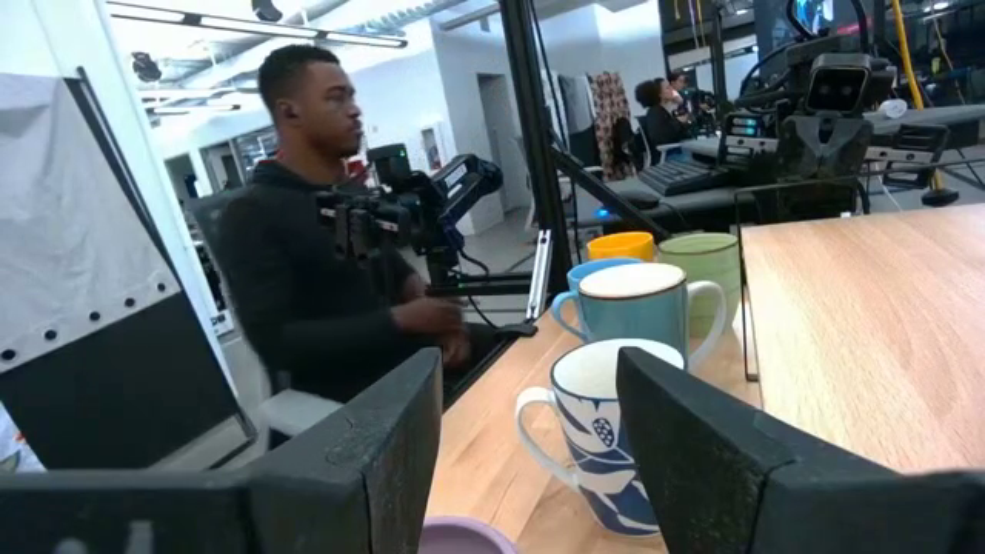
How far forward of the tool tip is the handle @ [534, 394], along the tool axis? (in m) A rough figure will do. Estimated 0.18 metres.
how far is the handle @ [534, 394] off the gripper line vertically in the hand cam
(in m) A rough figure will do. 0.13 metres down relative to the gripper axis.
